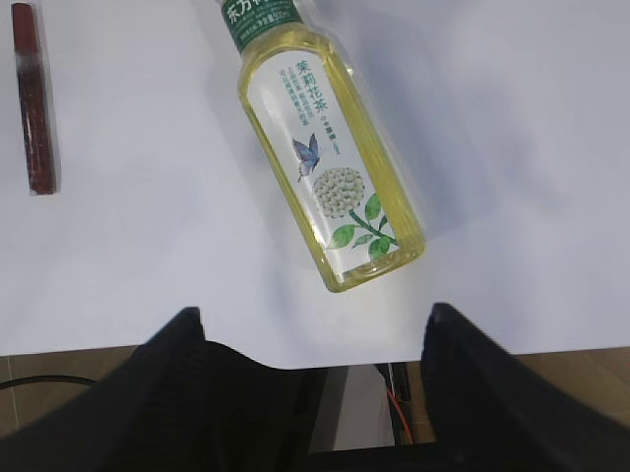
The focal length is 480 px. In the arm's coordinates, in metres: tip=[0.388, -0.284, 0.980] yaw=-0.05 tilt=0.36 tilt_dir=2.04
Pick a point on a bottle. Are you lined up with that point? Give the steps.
Bottle: pixel (322, 143)
Where the gripper would land: (352, 238)
Gap right in the picture ≈ -0.016 m
Gap up in the picture ≈ 0.048 m
Picture right, in the arm's axes = (cos(yaw), sin(yaw)) = (cos(-0.05), sin(-0.05)) = (0.999, -0.050)
Picture up, in the arm's axes = (-sin(yaw), cos(yaw)) = (0.050, 0.999)
Move = gap right × picture right + gap up × picture up = -0.016 × (0.999, -0.050) + 0.048 × (0.050, 0.999) = (-0.014, 0.049) m
New position = tip + move = (0.388, -0.284) + (-0.014, 0.049) = (0.374, -0.235) m
Length of the move = √((-0.014)² + 0.049²) = 0.051 m
Lined up (within 0.02 m)? 0.051 ≥ 0.02, so no
